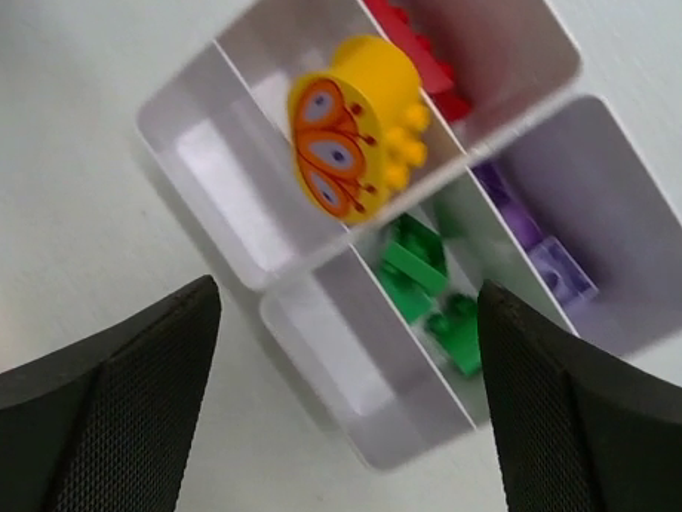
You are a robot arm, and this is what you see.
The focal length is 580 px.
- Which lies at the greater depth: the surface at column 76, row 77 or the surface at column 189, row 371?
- the surface at column 76, row 77
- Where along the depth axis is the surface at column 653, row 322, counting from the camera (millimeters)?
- about 220 millimeters
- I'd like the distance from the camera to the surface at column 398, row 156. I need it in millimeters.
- about 203 millimeters
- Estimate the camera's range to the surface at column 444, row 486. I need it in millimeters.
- about 332 millimeters
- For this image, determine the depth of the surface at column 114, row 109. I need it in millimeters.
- about 312 millimeters
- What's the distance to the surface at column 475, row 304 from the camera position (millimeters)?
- about 298 millimeters
